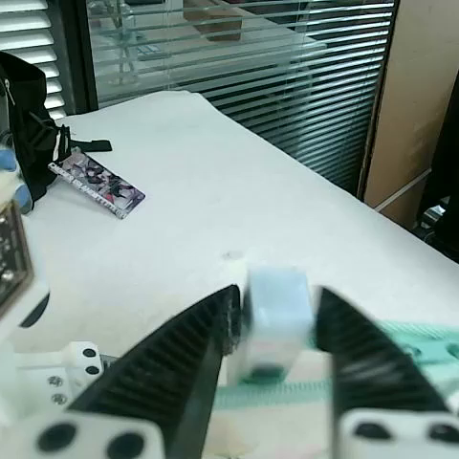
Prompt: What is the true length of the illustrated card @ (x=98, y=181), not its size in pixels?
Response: 9.4 cm

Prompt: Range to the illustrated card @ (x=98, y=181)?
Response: 49.2 cm

